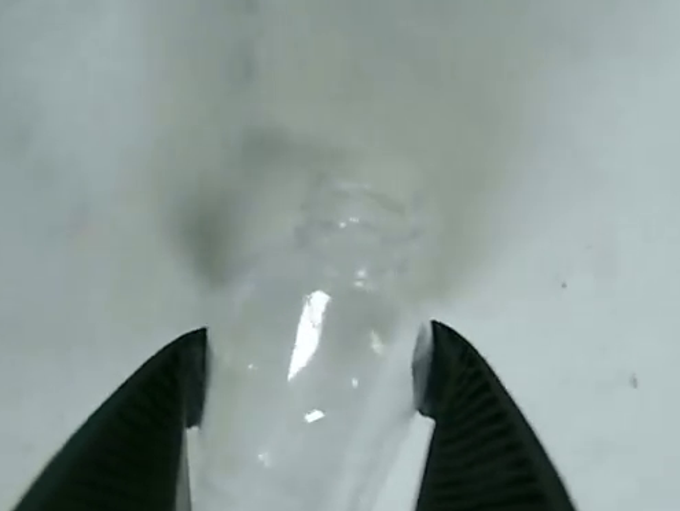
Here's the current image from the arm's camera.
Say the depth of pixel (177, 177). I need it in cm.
13.8 centimetres

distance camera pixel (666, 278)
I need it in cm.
13.6 centimetres

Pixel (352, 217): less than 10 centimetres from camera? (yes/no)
no

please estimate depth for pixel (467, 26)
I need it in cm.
12.2 centimetres

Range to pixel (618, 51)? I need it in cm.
12.1 centimetres

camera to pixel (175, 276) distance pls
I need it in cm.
14.7 centimetres

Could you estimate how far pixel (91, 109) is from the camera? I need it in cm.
13.4 centimetres

